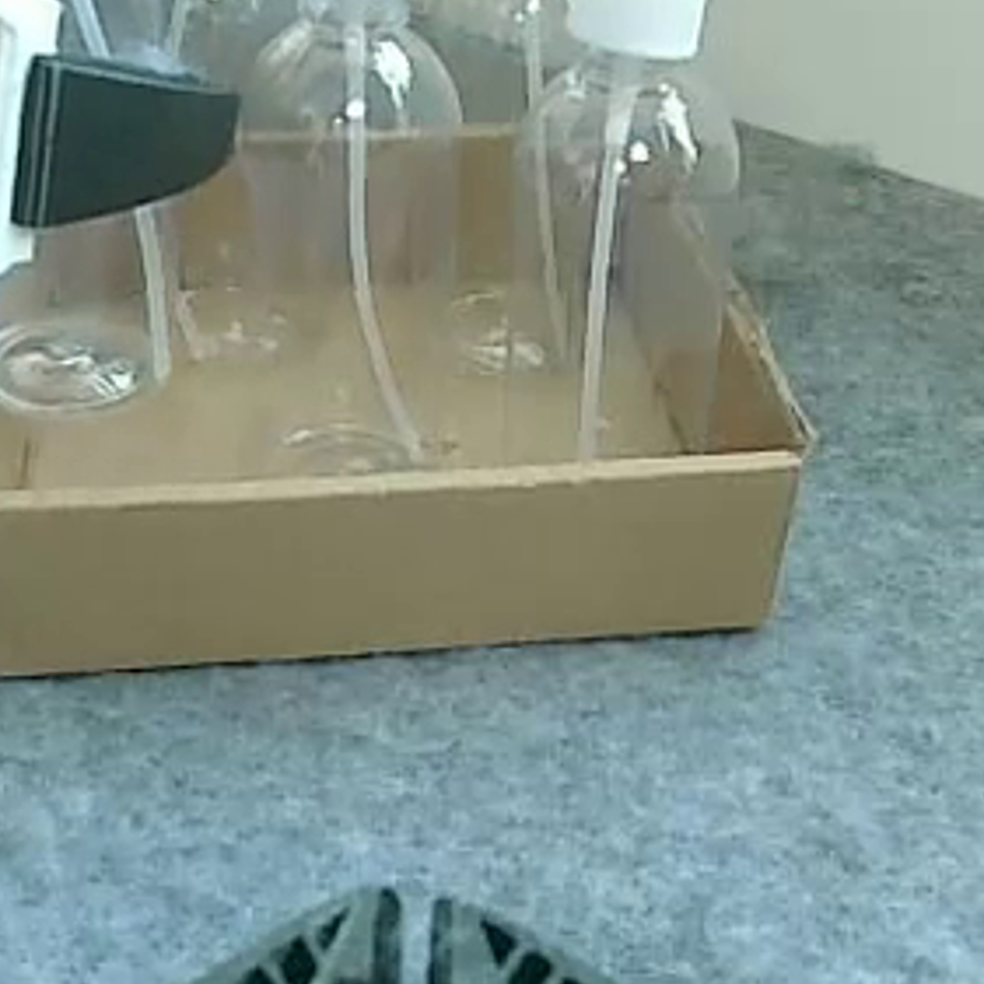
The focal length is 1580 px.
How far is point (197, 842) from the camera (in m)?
0.264
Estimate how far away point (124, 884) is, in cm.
25.7
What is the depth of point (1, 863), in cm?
25.9
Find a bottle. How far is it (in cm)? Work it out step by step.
Pixel: (625, 243)
Edge pixels: (531, 120), (734, 127)
Span in the image = √((734 − 531)² + (127 − 120)²) = 203 px
Real span ≈ 3.6 cm
Distance from the camera = focal length × real span ÷ span in the image = 1580 × 3.6 ÷ 203 = 28.0 cm
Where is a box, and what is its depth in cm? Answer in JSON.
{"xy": [110, 555], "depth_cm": 27.3}
